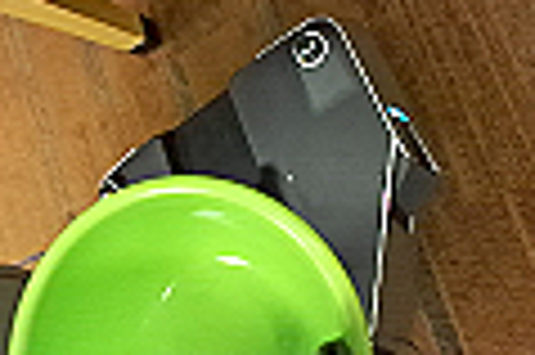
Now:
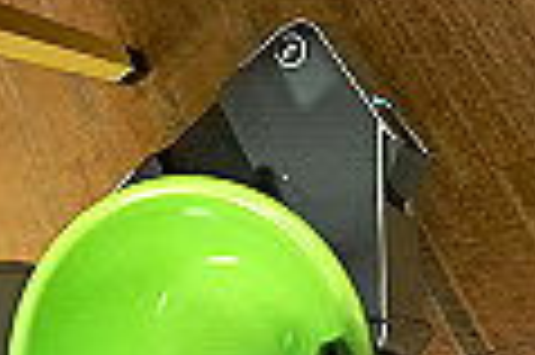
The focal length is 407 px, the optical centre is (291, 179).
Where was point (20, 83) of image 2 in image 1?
[28, 40]
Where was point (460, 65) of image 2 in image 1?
[484, 79]
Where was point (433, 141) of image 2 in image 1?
[445, 155]
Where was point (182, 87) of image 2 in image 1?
[194, 65]
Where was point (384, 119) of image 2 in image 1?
[398, 133]
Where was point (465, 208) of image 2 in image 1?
[468, 226]
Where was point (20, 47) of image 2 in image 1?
[30, 8]
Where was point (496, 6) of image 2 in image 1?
[530, 22]
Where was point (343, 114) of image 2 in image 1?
[357, 122]
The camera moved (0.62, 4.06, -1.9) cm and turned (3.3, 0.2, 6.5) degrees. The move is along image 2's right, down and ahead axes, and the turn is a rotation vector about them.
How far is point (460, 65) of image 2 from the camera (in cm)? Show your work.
Match in image 1: (484, 79)
Lens distortion: small
Without the rotation = (484, 79) rotated by (-3.3, -0.2, -6.5) degrees = (469, 83)
Shift in y = 83 − 65 = 18 px
Pixels from centre = 83 − 179 = -96 px
Depth = (focal length × move down − pixels from centre × move ahead) / shift = (407 × 4.06 − (-96) × (-1.9)) / 18 = (1652.42 − 182.4) / 18 = 1470.02 / 18 = 81.7 cm
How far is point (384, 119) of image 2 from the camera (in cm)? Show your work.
Match in image 1: (398, 133)
Lens distortion: small
Without the rotation = (398, 133) rotated by (-3.3, -0.2, -6.5) degrees = (391, 145)
Shift in y = 145 − 119 = 26 px
Pixels from centre = 145 − 179 = -34 px
Depth = (focal length × move down − pixels from centre × move ahead) / shift = (407 × 4.06 − (-34) × (-1.9)) / 26 = (1652.42 − 64.6) / 26 = 1587.82 / 26 = 61.1 cm
